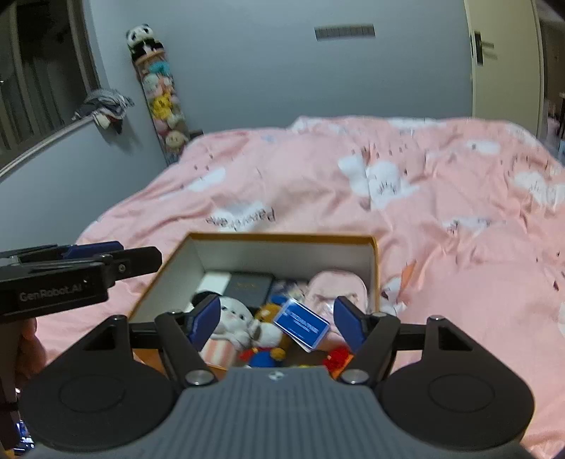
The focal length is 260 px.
<question>Find the distance between the surface at (116, 260) and the camera. I need it in mm. Digits only.</question>
<answer>139</answer>
<question>Could you estimate how far the surface at (412, 105) is from the camera? I need it in mm. Digits only.</question>
<answer>1578</answer>
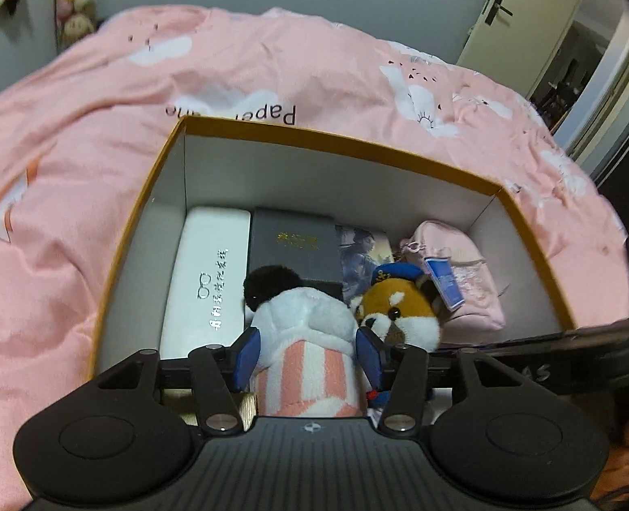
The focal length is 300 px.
<question>Find the distance between the surface at (516, 160) and the camera. I need it in mm. Digits only.</question>
<answer>535</answer>
<question>Could you estimate how far the surface at (463, 355) is from the camera? I need it in mm. Digits only.</question>
<answer>87</answer>
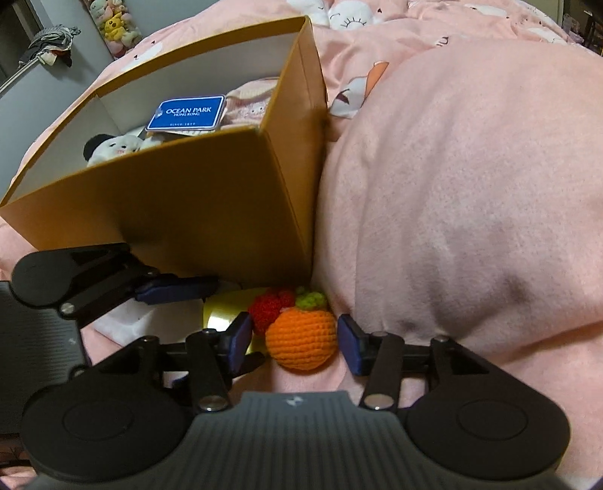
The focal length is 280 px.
<question>Find the distance between the surface at (294, 99) and the camera. I need it in mm. Digits only.</question>
<answer>129</answer>
<question>Could you estimate how far the surface at (110, 284) is from the camera? I need it in mm. Digits only.</question>
<answer>134</answer>
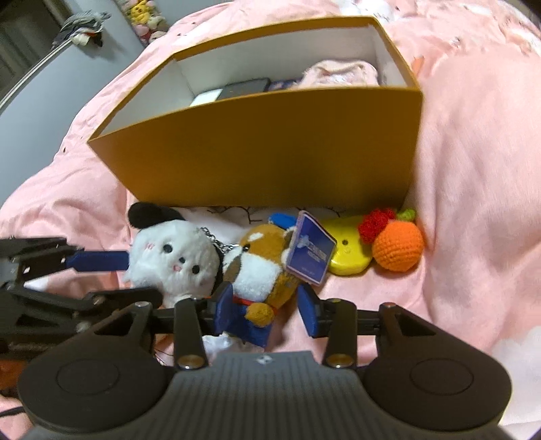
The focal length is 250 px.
<question>Find the distance between the surface at (134, 126) and the camera. I need it in mm. Digits only.</question>
<answer>171</answer>
<question>Could you estimate how far the surface at (434, 320) is from the camera? I need it in mm. Digits only.</question>
<answer>135</answer>
